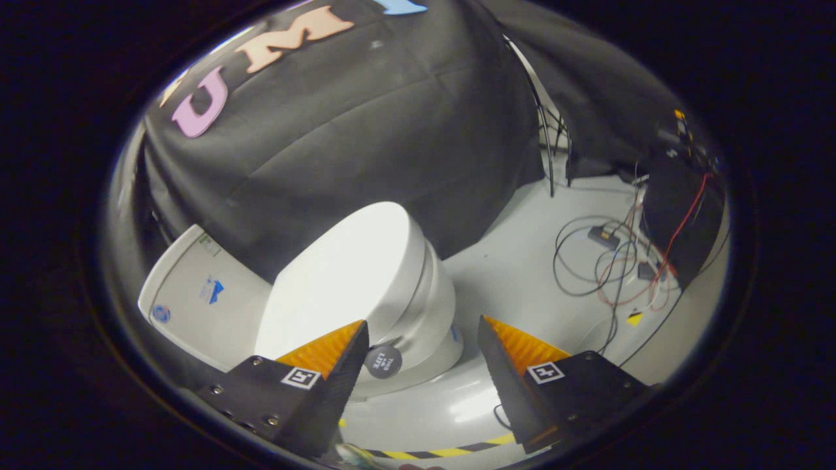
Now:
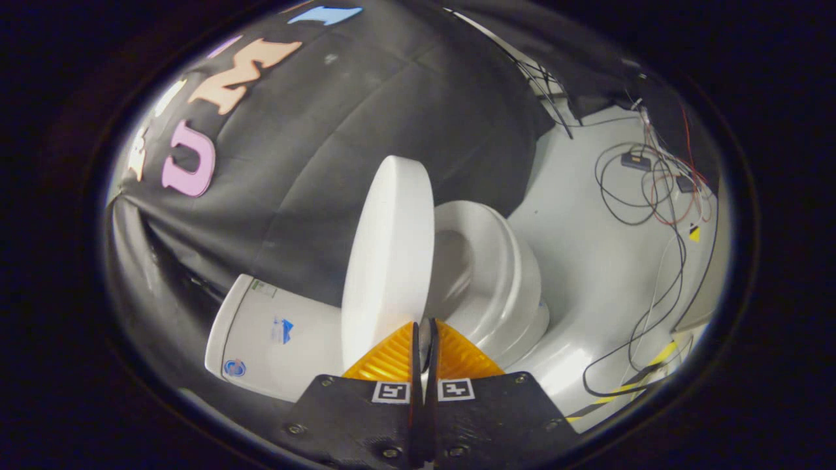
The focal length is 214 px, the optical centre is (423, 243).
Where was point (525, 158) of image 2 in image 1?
[496, 201]
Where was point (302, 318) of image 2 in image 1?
[234, 284]
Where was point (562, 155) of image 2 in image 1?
[534, 210]
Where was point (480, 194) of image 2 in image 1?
[435, 224]
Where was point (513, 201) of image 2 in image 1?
[467, 239]
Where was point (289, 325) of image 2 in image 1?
[219, 287]
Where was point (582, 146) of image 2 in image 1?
[558, 207]
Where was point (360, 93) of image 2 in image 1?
[371, 92]
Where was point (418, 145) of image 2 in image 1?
[397, 158]
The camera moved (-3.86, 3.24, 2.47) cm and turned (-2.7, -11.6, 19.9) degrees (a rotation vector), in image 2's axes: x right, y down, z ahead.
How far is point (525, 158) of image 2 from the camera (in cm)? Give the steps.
Same point in image 1: (496, 201)
Lens distortion: too large to triangulate
Depth by eye ≈ 68.4 cm
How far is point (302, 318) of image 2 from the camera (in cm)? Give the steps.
Same point in image 1: (234, 284)
Lens distortion: too large to triangulate
Depth by eye ≈ 41.1 cm
